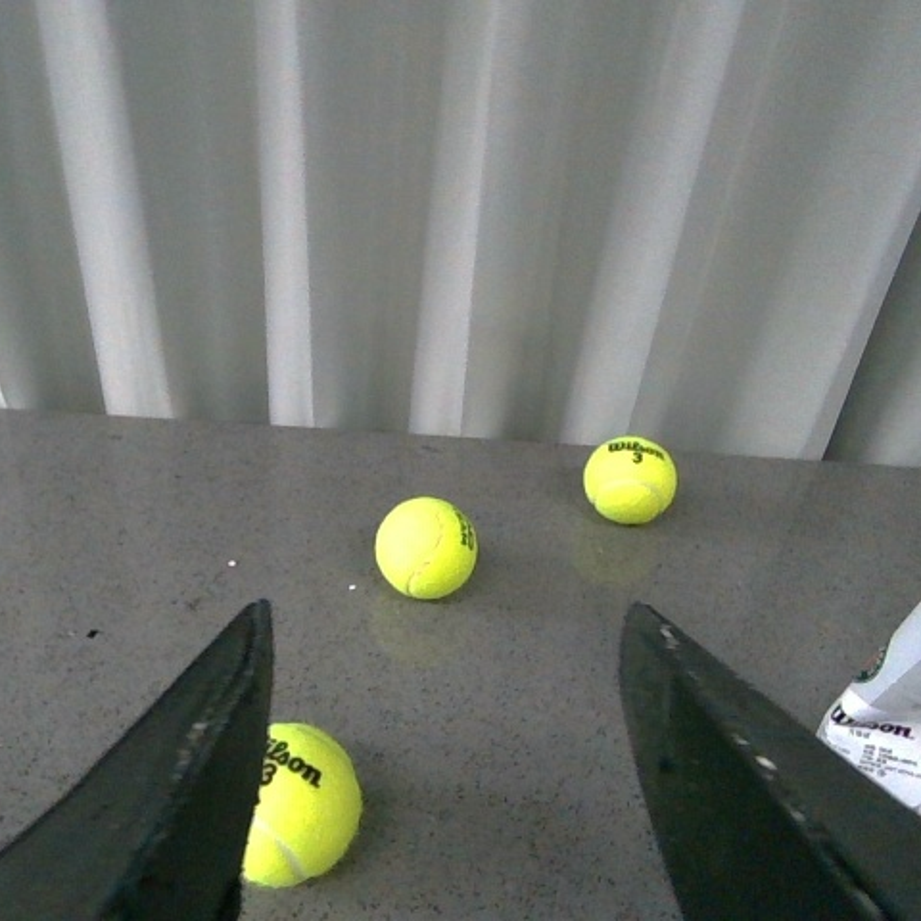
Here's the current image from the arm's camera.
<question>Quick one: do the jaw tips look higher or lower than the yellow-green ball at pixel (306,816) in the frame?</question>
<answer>higher</answer>
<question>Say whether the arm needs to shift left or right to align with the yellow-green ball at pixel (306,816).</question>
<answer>left</answer>
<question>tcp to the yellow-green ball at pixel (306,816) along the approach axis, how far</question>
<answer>~12.5 cm</answer>
